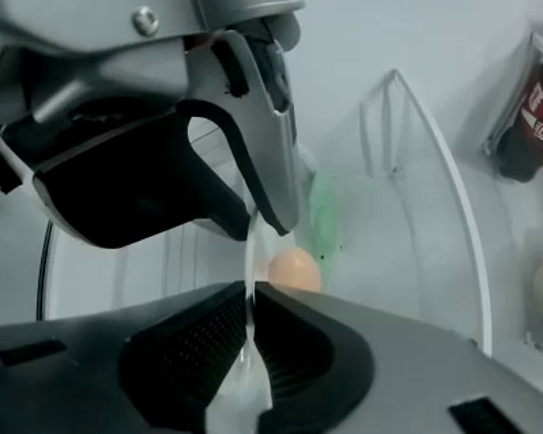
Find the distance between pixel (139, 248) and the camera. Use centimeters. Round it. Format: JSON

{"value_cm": 22}

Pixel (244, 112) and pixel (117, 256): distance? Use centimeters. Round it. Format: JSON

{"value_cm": 21}

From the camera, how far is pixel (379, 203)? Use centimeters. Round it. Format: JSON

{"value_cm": 41}

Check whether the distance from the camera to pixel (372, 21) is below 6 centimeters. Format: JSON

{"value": false}

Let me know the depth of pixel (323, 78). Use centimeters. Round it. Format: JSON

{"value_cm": 18}

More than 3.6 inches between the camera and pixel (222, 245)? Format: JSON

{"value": true}

